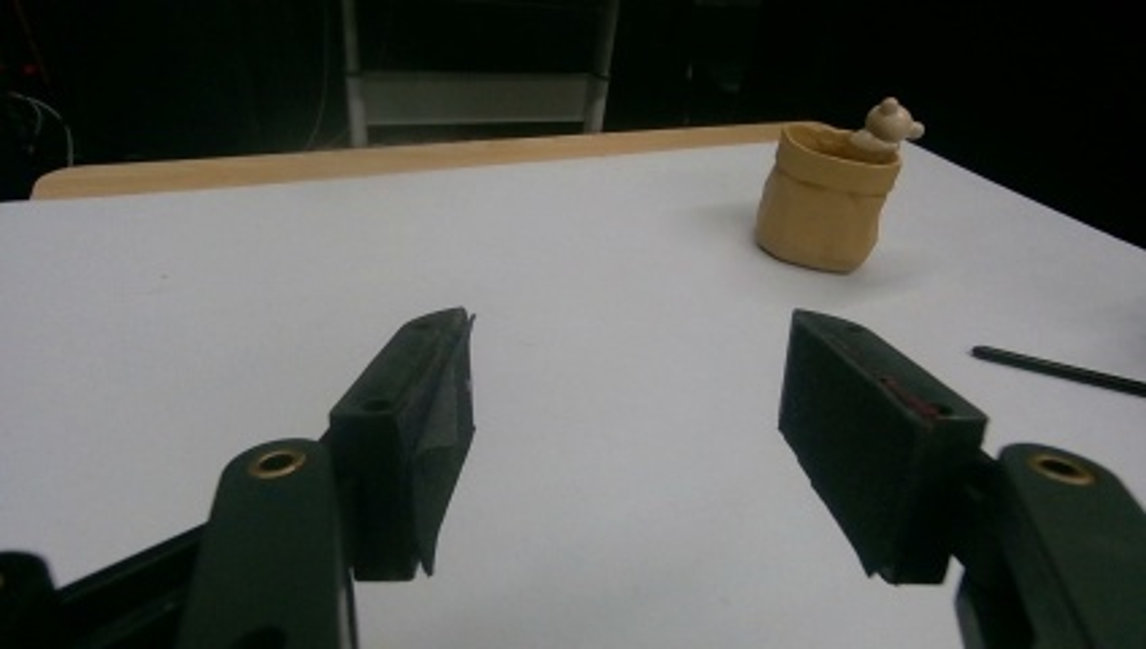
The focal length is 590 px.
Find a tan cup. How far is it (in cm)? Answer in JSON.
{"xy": [828, 182], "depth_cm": 36.2}
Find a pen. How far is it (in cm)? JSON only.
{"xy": [1039, 366], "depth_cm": 33.8}
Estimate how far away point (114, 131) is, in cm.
137.1
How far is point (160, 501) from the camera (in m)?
0.206
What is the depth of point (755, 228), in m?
0.414
